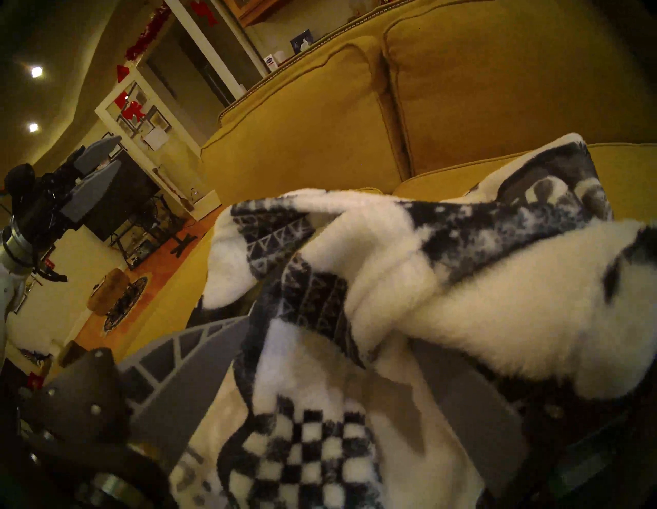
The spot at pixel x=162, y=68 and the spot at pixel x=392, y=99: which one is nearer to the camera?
The spot at pixel x=392, y=99

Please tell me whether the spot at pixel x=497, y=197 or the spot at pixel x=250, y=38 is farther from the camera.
The spot at pixel x=250, y=38

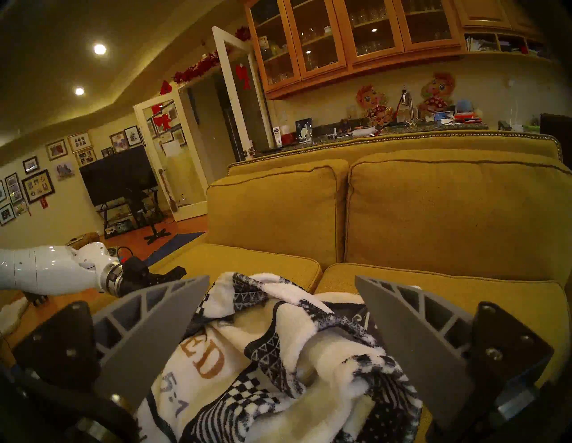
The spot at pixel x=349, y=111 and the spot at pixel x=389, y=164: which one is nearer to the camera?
The spot at pixel x=389, y=164

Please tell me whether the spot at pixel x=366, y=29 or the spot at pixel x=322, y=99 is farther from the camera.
The spot at pixel x=322, y=99

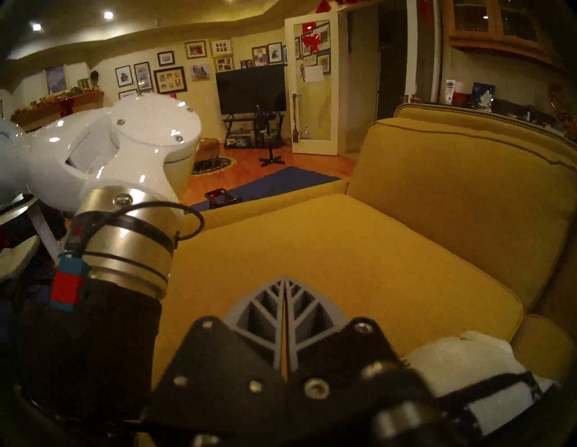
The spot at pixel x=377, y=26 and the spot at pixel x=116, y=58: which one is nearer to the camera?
The spot at pixel x=377, y=26

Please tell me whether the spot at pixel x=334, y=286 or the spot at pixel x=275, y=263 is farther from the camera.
The spot at pixel x=275, y=263

